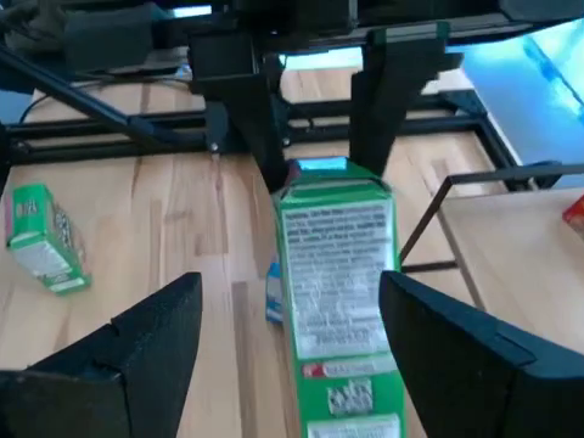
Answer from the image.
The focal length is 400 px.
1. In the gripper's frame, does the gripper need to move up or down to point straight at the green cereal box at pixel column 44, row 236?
down
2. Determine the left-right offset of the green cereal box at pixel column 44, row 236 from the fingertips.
left by 22.0 centimeters
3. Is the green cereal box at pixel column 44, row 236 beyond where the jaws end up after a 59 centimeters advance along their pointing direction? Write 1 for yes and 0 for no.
0
